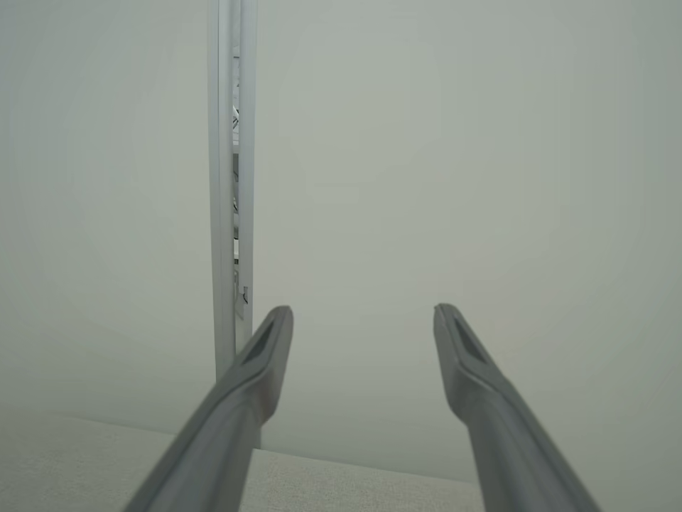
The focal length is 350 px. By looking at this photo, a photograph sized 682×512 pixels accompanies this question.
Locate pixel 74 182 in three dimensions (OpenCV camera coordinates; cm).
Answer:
(-47.9, -13.2, 66.3)

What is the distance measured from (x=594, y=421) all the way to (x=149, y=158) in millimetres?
896

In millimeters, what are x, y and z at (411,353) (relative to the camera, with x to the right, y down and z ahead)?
(126, 174, 612)

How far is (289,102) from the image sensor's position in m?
0.578

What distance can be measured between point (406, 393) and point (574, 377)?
29.1 centimetres

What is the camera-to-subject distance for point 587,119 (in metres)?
0.498

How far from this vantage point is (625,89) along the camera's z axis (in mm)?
480

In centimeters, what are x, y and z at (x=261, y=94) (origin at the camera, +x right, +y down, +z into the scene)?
(-12.4, -25.4, 58.3)

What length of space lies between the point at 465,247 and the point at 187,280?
0.494m

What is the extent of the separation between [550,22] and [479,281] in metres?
0.376

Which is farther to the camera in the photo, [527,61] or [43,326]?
[43,326]

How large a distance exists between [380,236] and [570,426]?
47.8 centimetres

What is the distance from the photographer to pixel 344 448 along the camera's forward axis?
66.6 centimetres

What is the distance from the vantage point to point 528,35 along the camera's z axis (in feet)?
1.615

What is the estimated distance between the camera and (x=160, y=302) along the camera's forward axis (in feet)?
2.213

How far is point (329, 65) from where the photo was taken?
556 millimetres

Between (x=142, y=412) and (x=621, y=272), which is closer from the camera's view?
(x=621, y=272)

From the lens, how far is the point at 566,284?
1.790ft

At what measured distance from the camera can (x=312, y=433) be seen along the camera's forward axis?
673mm

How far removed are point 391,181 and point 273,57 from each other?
0.861ft
